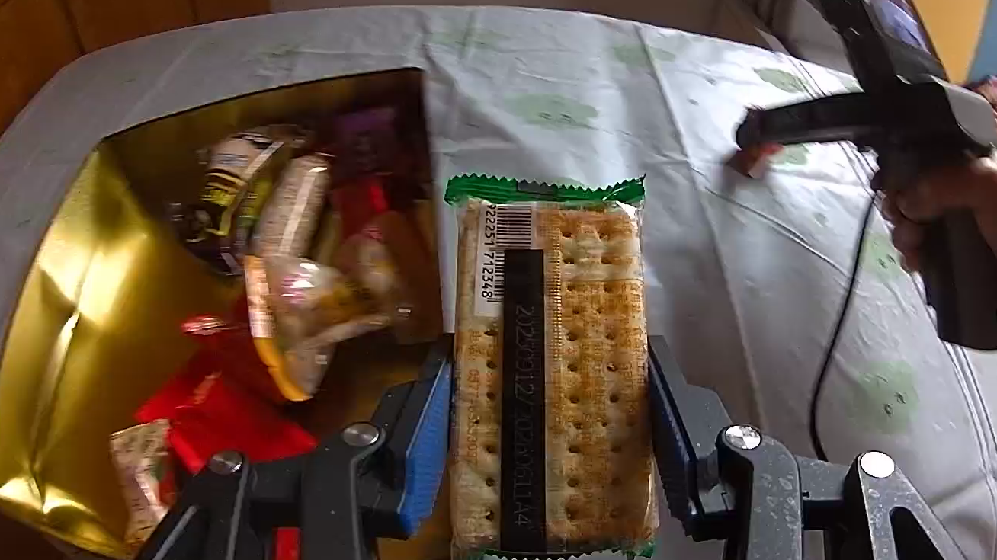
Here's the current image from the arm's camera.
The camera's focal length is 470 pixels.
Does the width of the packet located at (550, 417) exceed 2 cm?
yep
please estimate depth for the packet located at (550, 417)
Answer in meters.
0.099
